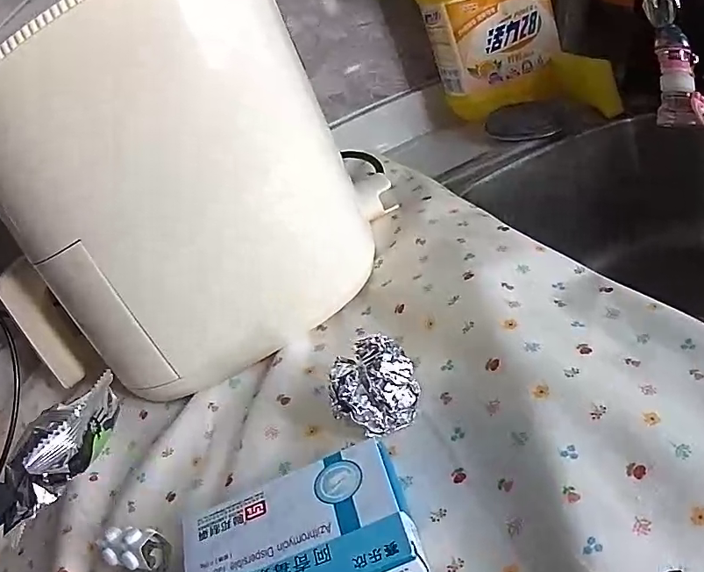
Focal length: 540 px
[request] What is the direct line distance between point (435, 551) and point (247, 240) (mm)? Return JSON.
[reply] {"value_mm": 191}
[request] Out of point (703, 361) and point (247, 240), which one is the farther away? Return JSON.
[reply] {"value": "point (247, 240)"}
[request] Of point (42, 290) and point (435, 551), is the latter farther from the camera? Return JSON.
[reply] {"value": false}
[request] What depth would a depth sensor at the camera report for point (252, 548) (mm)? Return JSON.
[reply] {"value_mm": 205}
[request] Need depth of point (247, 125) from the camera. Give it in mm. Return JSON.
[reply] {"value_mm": 276}
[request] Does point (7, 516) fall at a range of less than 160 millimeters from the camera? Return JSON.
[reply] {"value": false}
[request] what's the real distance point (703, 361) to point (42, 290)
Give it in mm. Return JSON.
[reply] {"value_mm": 422}
